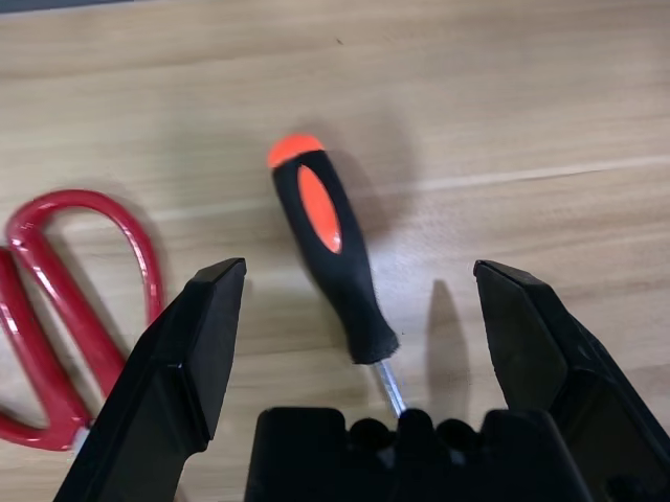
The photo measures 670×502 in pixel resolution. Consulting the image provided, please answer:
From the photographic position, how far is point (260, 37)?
0.18 metres

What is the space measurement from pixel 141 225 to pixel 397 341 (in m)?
0.11

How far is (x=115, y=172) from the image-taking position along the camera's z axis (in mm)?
167

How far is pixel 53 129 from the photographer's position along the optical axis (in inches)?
6.71

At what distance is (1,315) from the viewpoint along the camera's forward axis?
15.2 centimetres

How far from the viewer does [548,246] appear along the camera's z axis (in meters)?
0.16

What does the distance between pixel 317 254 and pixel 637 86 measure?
0.495ft

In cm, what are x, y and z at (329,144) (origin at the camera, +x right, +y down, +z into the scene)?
(-0.2, -4.3, 16.7)

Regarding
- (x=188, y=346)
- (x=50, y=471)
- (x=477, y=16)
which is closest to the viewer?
(x=188, y=346)

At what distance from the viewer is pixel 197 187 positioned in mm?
165

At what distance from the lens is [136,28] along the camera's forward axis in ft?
0.58

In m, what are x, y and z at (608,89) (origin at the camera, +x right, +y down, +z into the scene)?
(0.114, -0.066, 0.168)

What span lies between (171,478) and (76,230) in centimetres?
12.1

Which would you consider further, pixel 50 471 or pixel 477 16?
pixel 477 16

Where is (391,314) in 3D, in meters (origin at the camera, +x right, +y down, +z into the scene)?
(0.022, 0.025, 0.155)

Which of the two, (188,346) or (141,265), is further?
(141,265)

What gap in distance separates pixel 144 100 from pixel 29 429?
0.13 metres

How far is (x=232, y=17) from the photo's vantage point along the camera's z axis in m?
0.18

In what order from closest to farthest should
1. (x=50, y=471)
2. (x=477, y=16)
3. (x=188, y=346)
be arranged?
(x=188, y=346)
(x=50, y=471)
(x=477, y=16)

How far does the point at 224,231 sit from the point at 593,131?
15.4 centimetres

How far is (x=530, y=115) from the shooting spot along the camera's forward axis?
0.17 m

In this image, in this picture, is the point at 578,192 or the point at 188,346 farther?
the point at 578,192

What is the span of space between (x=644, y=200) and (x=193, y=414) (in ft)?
0.58
